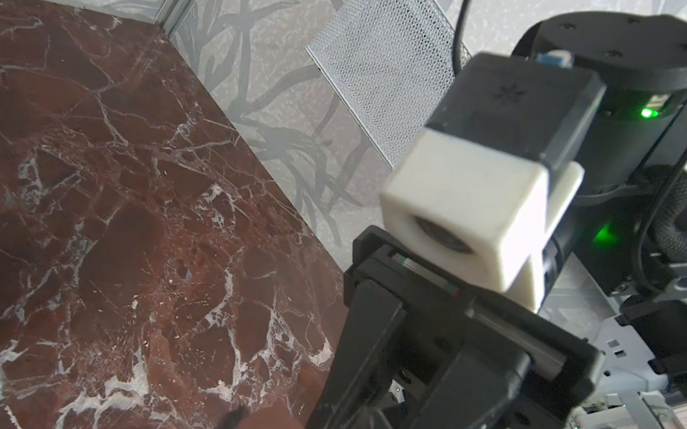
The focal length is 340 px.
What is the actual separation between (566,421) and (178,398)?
1.020 ft

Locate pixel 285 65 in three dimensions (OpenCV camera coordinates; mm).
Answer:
(-121, -280, 699)

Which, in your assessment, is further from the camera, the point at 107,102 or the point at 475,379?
the point at 107,102

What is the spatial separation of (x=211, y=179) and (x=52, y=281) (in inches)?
11.16

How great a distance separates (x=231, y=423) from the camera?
0.263ft

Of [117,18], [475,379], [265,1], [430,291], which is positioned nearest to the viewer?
[475,379]

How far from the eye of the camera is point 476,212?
77 millimetres

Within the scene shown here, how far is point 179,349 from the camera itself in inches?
13.14

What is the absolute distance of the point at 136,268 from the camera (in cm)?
34.4

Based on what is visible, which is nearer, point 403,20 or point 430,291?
point 430,291

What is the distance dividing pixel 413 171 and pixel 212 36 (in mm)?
771

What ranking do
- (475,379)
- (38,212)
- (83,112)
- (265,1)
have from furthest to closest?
(265,1) → (83,112) → (38,212) → (475,379)

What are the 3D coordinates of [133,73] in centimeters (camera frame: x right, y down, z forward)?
(-33.3, -20.8, 51.5)

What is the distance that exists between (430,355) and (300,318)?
1.313 ft

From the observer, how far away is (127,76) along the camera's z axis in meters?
0.497

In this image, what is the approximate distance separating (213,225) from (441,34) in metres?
0.445

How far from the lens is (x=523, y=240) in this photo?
82 millimetres

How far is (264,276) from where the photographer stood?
0.505 m

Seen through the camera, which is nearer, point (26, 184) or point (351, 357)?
point (351, 357)

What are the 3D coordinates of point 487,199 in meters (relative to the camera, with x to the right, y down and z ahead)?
(0.029, -0.003, 0.076)

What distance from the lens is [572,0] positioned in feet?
1.920

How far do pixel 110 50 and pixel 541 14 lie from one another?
67.3 centimetres

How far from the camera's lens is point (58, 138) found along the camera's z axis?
1.149 ft
